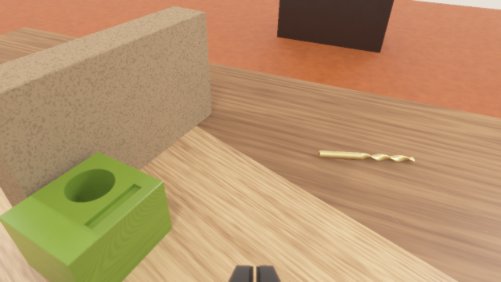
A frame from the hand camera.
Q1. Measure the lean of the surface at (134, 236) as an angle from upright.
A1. 0°

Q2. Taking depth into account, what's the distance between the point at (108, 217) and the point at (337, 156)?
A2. 22 centimetres

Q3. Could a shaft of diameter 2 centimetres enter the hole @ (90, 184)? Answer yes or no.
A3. Yes

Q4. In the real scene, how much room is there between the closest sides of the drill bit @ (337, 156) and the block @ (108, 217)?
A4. 16 centimetres

